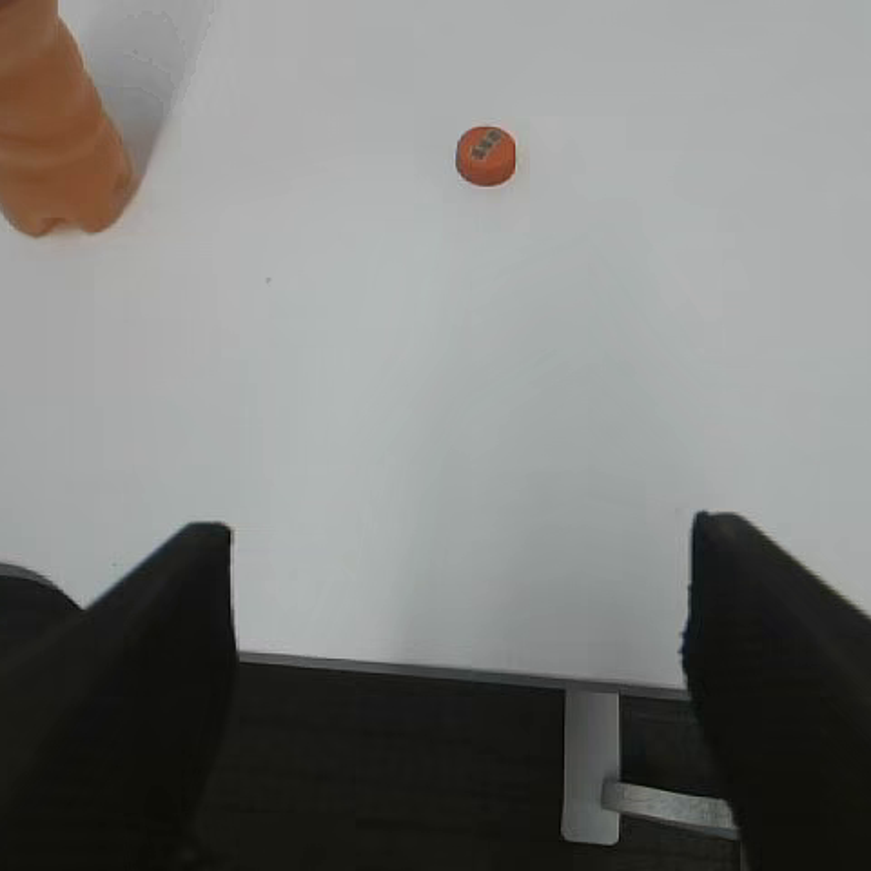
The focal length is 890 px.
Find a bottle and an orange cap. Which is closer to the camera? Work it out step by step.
Bottle: at (2, 62), depth ≈ 32.5 cm
Orange cap: at (485, 155), depth ≈ 42.8 cm
Compare the depths: 32.5 < 42.8
Closer: bottle
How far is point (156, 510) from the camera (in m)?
0.345
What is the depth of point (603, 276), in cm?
41.5
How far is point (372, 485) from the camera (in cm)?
35.6
